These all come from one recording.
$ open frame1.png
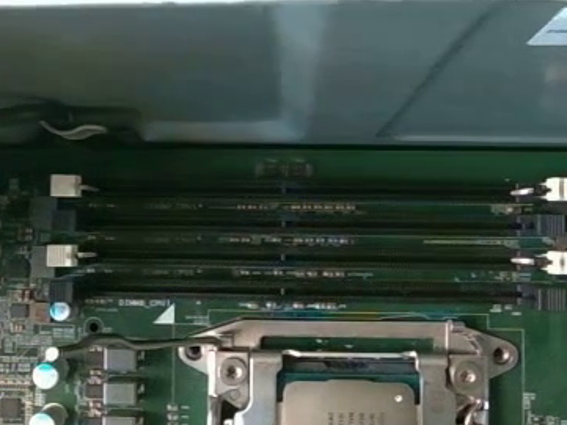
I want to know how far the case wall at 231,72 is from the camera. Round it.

The case wall at 231,72 is at a depth of 13 centimeters.

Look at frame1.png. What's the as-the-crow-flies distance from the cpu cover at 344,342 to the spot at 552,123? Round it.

The estimated distance from the spot at 552,123 to the cpu cover at 344,342 is 9 centimeters.

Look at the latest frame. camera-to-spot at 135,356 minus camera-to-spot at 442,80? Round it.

The additional distance from the camera to the spot at 135,356, beyond the spot at 442,80, is 7 centimeters.

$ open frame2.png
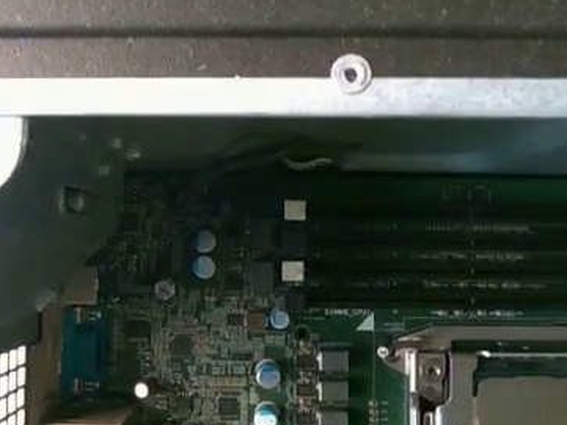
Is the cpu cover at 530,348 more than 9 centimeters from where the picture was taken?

Yep.

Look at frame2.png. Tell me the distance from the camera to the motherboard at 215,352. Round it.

Relative to the camera, the motherboard at 215,352 sits at a depth of 22 centimeters.

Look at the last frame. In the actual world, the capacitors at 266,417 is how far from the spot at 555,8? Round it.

distance from the capacitors at 266,417 to the spot at 555,8 is roughly 17 centimeters

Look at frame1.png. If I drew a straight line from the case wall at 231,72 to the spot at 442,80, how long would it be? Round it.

The Euclidean distance from the case wall at 231,72 to the spot at 442,80 measures 4 centimeters.

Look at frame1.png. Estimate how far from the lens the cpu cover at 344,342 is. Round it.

From where the picture was taken, the cpu cover at 344,342 is about 19 centimeters away.

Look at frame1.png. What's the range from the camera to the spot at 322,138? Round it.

The range from the camera to the spot at 322,138 is 19 centimeters.

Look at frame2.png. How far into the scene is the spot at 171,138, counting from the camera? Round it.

From the lens, the spot at 171,138 is about 17 centimeters away.

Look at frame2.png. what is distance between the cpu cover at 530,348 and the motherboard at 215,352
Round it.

The direct distance between the cpu cover at 530,348 and the motherboard at 215,352 works out to 11 centimeters.

